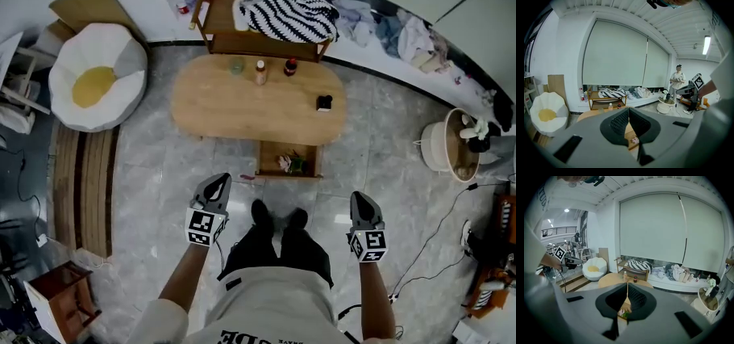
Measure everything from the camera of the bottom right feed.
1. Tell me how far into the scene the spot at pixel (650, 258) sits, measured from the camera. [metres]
1.176 metres, roughly.
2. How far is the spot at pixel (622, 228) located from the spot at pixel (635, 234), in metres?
Around 0.454 metres.
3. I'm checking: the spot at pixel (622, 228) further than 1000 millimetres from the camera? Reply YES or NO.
YES
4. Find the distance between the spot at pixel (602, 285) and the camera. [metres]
0.746 metres from the camera.
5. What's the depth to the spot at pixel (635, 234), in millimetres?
Estimated at 1210 millimetres.
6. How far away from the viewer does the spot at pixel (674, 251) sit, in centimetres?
Its depth is about 85.5 centimetres.
